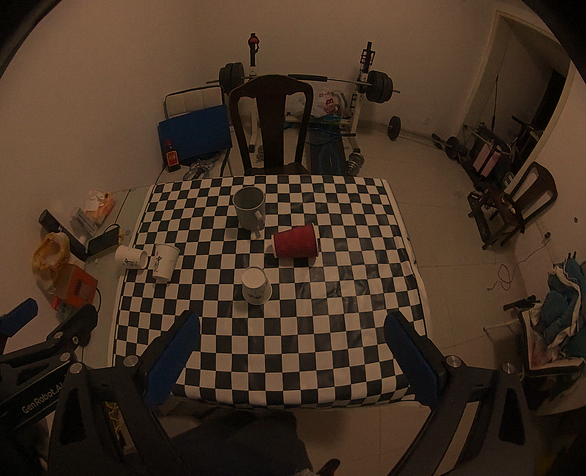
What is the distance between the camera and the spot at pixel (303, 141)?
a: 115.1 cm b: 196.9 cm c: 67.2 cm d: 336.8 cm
a
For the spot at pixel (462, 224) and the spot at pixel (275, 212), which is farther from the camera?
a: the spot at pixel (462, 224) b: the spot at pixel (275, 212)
a
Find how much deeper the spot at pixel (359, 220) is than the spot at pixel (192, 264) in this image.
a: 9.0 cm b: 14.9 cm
a
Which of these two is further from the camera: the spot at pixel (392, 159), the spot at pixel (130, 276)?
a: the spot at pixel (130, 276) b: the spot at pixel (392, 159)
b
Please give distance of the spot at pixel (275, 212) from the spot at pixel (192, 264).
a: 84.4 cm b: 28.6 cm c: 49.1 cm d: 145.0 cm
b
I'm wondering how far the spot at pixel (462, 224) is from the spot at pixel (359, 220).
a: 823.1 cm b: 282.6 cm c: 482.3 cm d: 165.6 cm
d
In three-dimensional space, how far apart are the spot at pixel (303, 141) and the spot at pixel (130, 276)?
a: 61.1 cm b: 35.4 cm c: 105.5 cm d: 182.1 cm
c
